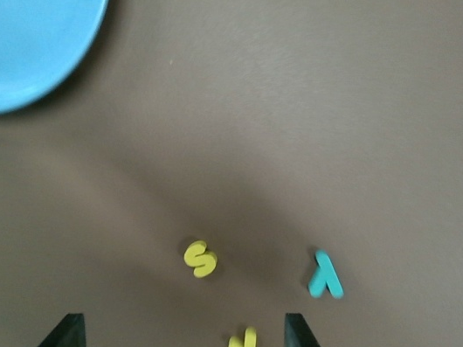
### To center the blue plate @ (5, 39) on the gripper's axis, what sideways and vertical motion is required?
Left 12.8 cm, then up 16.1 cm

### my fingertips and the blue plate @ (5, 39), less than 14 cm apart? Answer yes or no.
No

